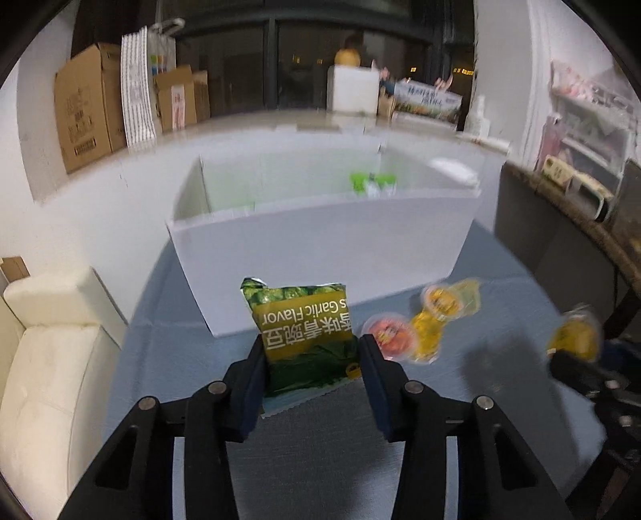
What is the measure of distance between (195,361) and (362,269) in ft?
0.57

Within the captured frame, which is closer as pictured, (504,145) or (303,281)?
(303,281)

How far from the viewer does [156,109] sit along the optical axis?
50.4 cm

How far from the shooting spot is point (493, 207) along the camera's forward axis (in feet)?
2.04

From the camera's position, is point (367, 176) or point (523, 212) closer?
point (367, 176)

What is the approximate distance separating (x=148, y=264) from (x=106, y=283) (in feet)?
0.65

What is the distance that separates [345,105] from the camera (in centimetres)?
69.4

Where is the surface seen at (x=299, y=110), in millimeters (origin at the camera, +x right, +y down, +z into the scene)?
(-65, -632, 775)

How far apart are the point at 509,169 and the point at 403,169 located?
496mm

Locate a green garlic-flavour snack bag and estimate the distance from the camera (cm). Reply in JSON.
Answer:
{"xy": [304, 323], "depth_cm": 11.1}

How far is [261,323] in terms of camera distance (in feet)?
0.35

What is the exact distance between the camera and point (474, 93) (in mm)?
573

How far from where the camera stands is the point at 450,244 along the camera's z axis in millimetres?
238

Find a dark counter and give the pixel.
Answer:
(589, 228)

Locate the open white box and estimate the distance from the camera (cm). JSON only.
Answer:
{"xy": [320, 255], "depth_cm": 18.8}

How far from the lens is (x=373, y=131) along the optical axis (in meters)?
0.44

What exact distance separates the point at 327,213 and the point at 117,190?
20.87 inches

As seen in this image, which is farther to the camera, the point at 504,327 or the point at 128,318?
the point at 128,318

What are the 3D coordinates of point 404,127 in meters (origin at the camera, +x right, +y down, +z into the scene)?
(0.228, -0.386, 0.522)

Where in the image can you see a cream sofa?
(52, 343)

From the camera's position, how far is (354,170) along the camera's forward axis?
36.1 centimetres
